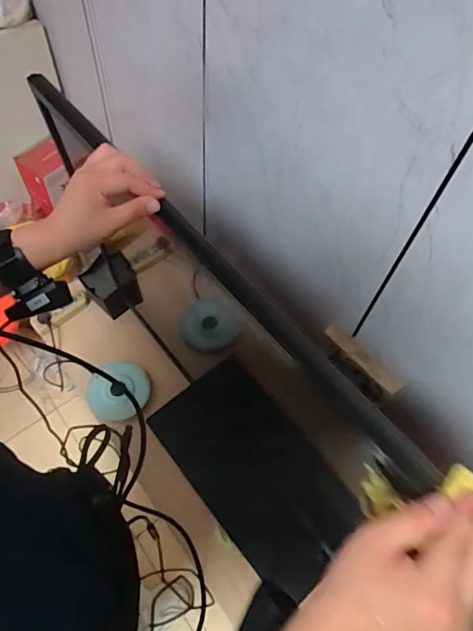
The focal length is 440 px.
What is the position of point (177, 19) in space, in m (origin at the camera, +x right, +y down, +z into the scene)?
(-0.134, -0.664, 0.960)

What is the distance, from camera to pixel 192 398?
109.9 centimetres

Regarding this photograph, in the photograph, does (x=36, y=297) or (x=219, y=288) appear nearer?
(x=36, y=297)

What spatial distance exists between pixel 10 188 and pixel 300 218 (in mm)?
1026

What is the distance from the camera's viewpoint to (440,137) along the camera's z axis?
0.434 metres

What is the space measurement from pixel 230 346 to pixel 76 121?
2.232ft

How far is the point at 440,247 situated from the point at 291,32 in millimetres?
326

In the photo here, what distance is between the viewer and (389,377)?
719 millimetres

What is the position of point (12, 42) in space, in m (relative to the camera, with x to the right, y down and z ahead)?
(-0.595, -0.722, 1.111)

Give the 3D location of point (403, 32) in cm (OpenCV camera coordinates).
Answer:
(15.7, -26.6, 41.5)

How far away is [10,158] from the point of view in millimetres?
1259

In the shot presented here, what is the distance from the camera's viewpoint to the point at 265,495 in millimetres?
989

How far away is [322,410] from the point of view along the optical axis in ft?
3.405

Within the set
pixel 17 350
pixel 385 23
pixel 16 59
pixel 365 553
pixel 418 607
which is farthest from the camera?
pixel 17 350

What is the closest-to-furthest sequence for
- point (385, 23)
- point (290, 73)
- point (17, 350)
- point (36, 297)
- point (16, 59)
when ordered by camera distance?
1. point (385, 23)
2. point (36, 297)
3. point (290, 73)
4. point (16, 59)
5. point (17, 350)

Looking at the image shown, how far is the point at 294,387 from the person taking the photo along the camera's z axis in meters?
1.066

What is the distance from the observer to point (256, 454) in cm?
103.6

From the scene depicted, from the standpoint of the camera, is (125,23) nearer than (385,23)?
No

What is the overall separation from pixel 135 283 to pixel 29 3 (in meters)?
0.834

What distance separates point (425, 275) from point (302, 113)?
0.846 feet

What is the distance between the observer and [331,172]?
0.583 metres

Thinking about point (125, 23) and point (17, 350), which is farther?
point (17, 350)

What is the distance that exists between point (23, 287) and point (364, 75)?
43.8 centimetres
